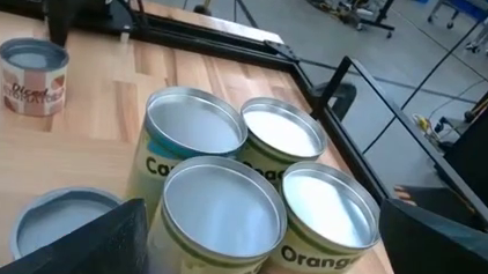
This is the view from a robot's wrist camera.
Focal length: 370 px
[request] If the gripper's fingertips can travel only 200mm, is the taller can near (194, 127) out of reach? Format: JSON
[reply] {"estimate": false}
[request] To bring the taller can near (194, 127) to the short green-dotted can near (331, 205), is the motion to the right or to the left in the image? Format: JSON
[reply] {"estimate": "right"}
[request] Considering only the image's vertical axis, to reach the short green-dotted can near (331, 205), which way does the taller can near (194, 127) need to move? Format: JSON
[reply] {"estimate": "down"}
